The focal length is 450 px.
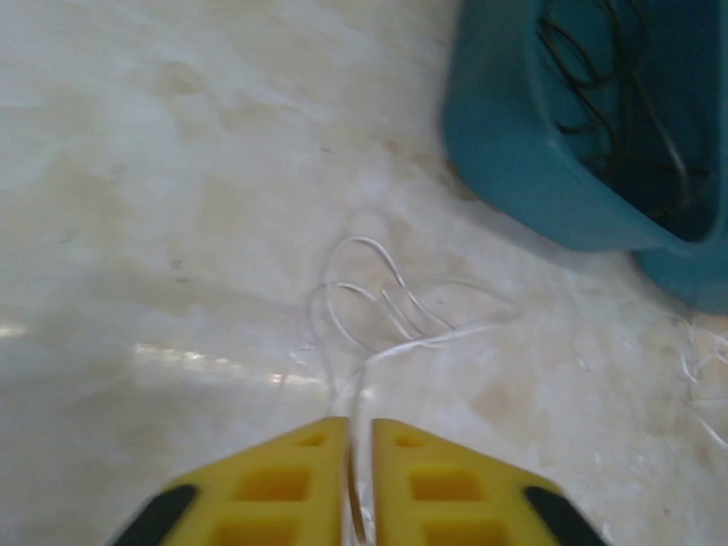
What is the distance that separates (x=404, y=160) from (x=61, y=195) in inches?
5.56

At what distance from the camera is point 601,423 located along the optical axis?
0.27 m

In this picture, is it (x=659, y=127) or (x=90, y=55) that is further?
(x=659, y=127)

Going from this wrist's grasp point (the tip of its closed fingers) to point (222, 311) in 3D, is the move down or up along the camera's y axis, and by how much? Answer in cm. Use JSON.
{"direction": "up", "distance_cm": 2.2}

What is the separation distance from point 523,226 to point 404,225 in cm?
8.5

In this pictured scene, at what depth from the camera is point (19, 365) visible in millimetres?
130

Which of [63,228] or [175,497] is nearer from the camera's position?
[175,497]

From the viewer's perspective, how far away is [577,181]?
17.7 centimetres

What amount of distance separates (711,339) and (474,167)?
287 mm

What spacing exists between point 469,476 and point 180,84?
0.534 ft

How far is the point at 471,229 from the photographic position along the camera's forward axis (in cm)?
23.2

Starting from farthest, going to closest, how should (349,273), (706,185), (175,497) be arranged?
(706,185) → (349,273) → (175,497)

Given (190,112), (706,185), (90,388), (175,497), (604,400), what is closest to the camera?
(175,497)

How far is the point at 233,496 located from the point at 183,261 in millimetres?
112

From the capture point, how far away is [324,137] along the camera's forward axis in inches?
7.63

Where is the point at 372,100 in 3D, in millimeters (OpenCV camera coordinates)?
(8, -83, 210)

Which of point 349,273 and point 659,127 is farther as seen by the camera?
point 659,127

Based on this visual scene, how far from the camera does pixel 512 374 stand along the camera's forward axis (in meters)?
0.23

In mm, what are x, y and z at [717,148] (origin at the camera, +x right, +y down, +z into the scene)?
(201, -71, 246)

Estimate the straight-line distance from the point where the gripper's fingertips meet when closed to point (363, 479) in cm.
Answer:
10.0

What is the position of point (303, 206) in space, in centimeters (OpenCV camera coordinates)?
(-2.2, -2.9, 18.4)

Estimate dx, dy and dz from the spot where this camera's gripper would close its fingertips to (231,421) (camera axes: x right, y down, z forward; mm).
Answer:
(-45, 17, 65)

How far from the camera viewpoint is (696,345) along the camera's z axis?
1.113 feet

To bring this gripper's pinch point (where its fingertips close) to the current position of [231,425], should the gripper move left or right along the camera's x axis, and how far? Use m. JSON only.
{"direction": "left", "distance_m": 0.045}

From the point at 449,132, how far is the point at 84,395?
185 mm

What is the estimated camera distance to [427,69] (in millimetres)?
231

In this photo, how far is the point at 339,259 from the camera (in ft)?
0.62
